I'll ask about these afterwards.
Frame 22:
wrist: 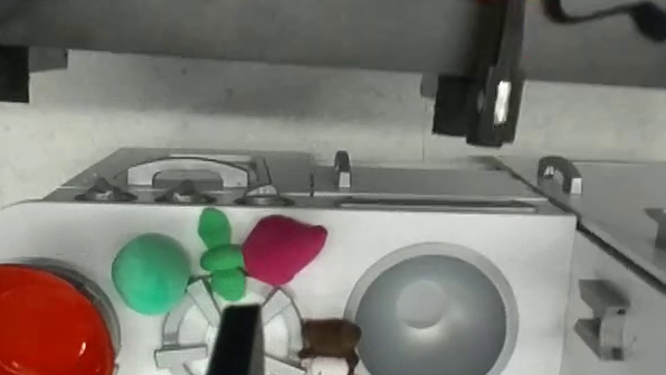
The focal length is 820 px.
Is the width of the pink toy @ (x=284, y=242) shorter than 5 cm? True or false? False
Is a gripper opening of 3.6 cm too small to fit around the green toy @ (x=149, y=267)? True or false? True
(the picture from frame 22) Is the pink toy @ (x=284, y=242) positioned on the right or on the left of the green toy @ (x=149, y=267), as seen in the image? Right
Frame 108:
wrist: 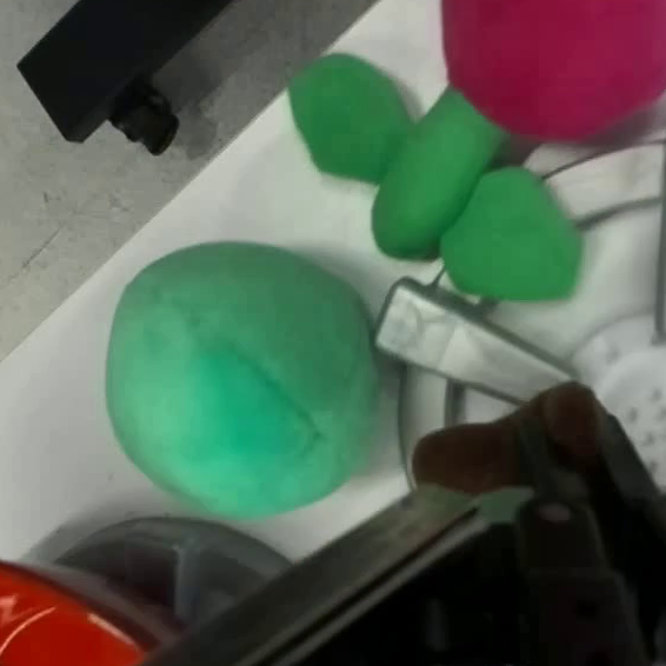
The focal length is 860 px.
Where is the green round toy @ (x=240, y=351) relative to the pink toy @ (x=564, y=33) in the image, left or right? Left
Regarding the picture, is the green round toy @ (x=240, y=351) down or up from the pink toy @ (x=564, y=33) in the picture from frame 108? Down
